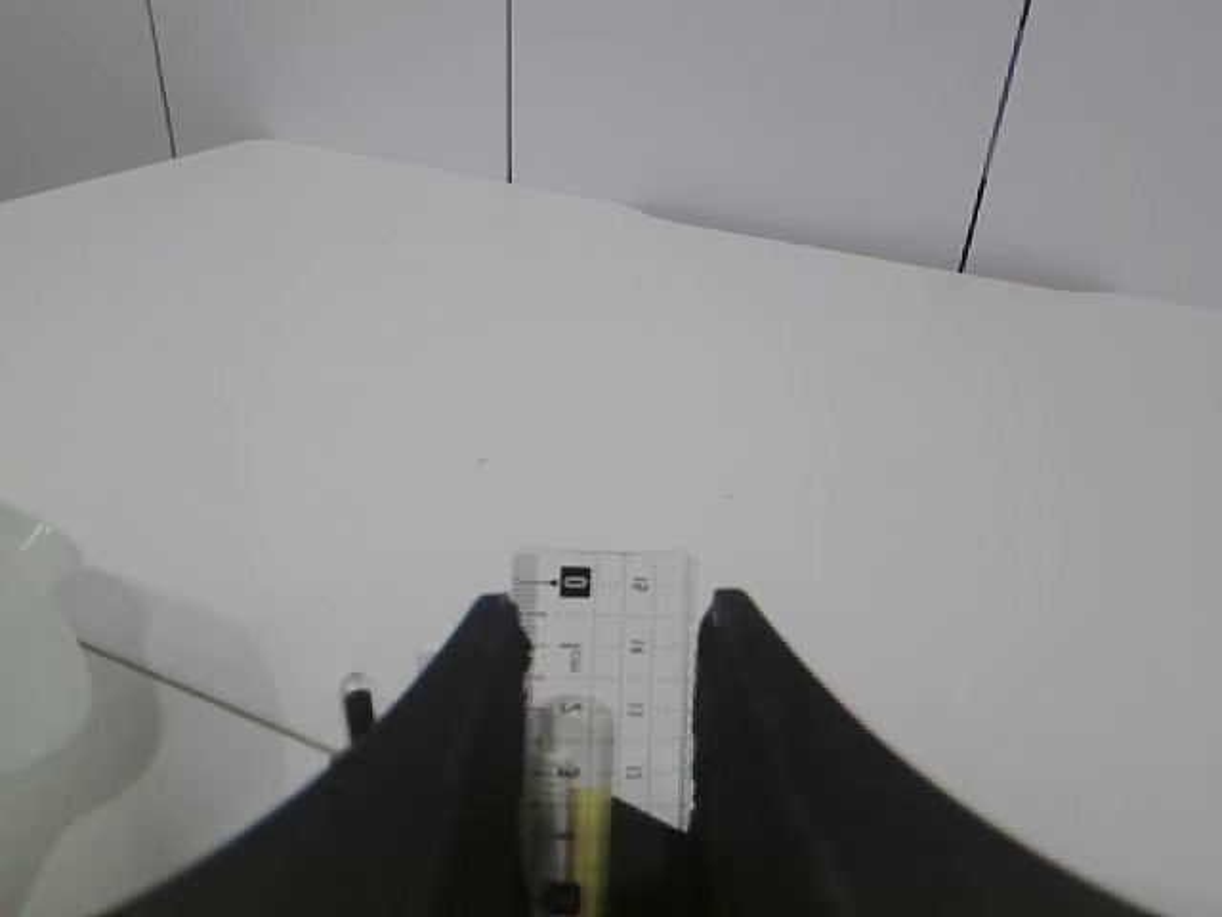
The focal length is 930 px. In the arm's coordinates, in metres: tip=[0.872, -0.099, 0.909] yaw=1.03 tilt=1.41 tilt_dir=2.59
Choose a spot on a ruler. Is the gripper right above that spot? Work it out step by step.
Ruler: pixel (575, 593)
Spot straight below the gripper: below the image
Gap right in the image ≈ -0.003 m
Gap up in the image ≈ 0.027 m
Image right, in the arm's axes = (cos(yaw), sin(yaw)) = (cos(1.03), sin(1.03)) = (0.515, 0.857)
Image up, in the arm's axes = (-sin(yaw), cos(yaw)) = (-0.857, 0.515)
Move = gap right * image right + gap up * image up = -0.003 * (0.515, 0.857) + 0.027 * (-0.857, 0.515) = (-0.025, 0.011) m
Goal = tip + move = (0.872, -0.099) + (-0.025, 0.011) = (0.847, -0.088) m
Distance to move = sqrt((-0.025)^2 + 0.011^2) = 0.027 m
Lined up (within 0.02 m)? 0.027 >= 0.02, so no
